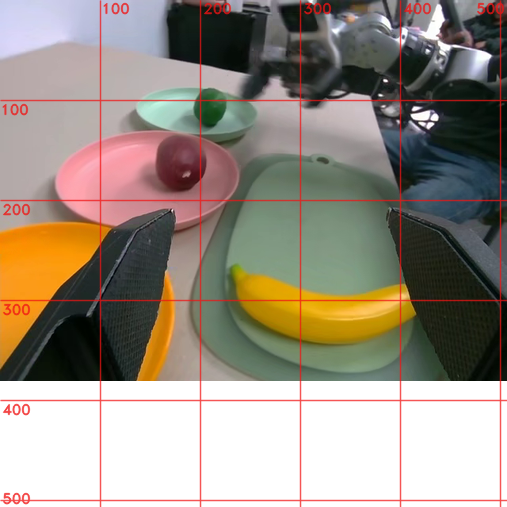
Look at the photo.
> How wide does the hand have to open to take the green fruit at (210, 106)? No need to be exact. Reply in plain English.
5 cm or so.
